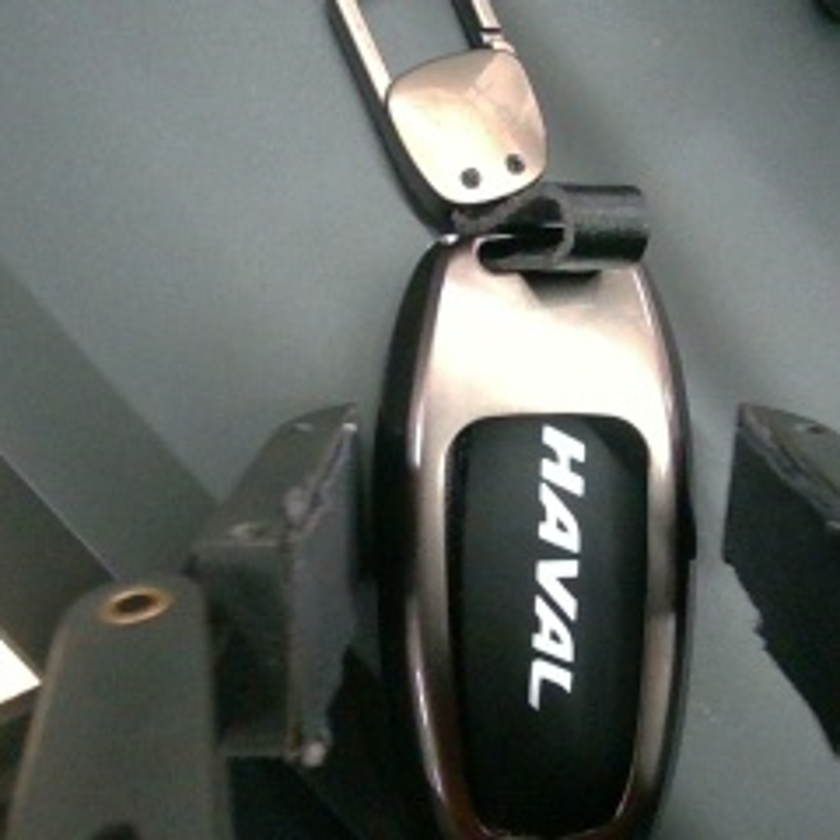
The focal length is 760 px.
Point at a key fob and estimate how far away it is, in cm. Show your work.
Location: (530, 456)
Endpoints: (379, 537), (691, 537)
Span in the image = 691 - 379 = 312 px
Real span ~ 3.5 cm
Depth = focal length * real span / span in the image = 760 * 3.5 / 312 = 8.5 cm
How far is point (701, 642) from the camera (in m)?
0.11
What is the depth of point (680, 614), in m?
0.09
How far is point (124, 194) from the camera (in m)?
0.11
